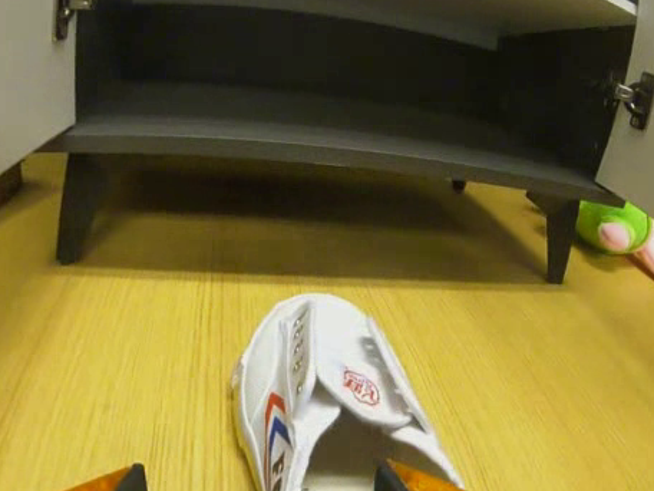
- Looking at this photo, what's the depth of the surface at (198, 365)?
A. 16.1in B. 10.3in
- B
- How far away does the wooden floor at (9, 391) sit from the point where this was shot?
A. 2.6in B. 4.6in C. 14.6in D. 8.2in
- D
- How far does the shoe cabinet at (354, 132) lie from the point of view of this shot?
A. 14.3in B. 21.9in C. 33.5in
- A
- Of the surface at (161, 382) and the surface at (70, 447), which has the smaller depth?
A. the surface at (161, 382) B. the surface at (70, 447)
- B
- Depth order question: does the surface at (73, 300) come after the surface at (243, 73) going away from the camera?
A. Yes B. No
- B
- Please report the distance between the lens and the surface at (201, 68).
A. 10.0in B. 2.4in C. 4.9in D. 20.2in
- D
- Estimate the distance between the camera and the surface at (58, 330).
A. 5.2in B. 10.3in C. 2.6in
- B
